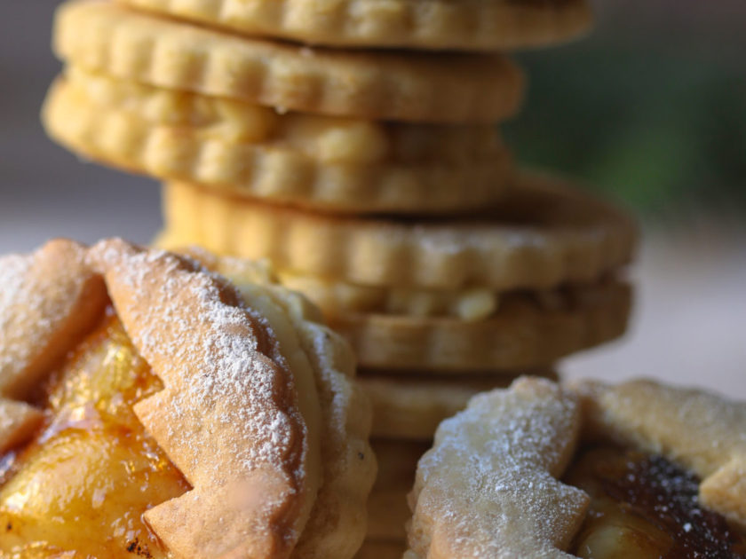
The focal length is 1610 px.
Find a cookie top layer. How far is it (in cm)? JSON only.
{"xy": [276, 149], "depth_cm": 20.1}
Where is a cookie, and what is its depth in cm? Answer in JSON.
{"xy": [417, 248], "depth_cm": 20.3}
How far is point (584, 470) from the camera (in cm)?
17.5
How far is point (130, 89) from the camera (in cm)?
20.9
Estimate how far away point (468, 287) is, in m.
0.20
